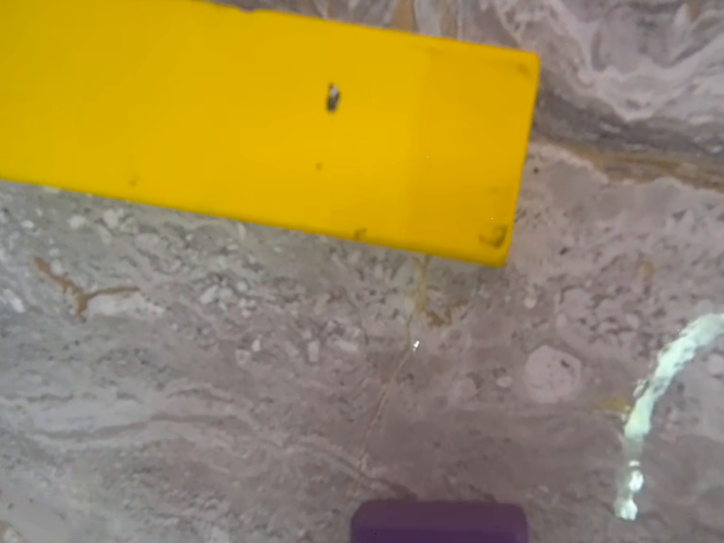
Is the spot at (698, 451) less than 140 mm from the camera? Yep.
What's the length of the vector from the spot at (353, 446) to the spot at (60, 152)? 66 mm.
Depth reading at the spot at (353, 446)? 100 mm.
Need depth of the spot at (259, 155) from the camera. 88 mm.
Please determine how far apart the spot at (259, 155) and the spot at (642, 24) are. 67 mm.
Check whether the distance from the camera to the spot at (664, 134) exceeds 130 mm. Nope.
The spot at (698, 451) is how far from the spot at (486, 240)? 55 mm.
